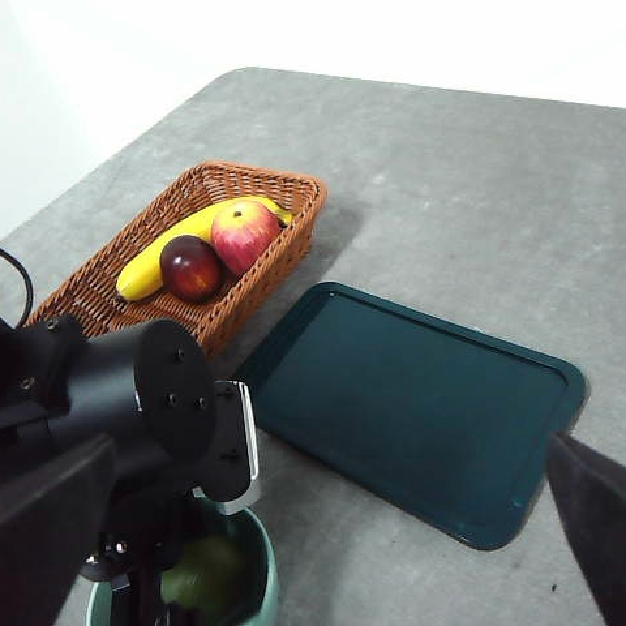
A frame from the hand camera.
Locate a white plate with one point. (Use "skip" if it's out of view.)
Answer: skip
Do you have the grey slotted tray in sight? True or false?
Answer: false
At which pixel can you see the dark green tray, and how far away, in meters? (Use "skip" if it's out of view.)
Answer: [425, 403], 0.474 metres
